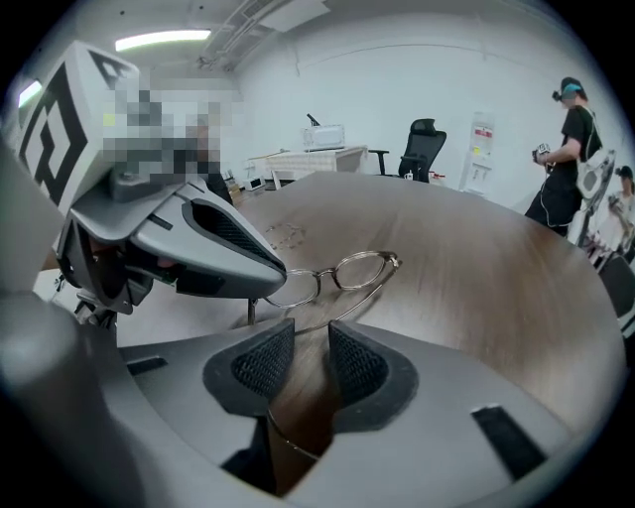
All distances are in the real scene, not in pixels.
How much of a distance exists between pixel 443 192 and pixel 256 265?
19.77 inches

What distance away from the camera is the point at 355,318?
0.141 metres

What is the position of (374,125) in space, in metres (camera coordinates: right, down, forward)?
(0.813, -1.633, 1.607)

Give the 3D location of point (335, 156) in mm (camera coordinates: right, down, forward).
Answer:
(211, -875, 1309)

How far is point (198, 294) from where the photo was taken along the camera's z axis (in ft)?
0.259

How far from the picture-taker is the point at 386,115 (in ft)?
4.729

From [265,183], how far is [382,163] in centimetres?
280.0

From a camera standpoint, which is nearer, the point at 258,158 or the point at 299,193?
the point at 299,193

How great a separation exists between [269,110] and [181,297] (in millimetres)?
3442

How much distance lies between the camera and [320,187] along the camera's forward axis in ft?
1.486

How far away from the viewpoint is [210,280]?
0.255ft

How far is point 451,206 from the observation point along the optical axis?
0.915ft

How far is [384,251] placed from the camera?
8.10 inches

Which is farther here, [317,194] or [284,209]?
[317,194]

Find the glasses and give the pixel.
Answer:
(359, 271)

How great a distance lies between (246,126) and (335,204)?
390.0cm

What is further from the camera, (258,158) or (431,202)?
(258,158)

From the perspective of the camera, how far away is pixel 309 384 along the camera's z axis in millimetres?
100
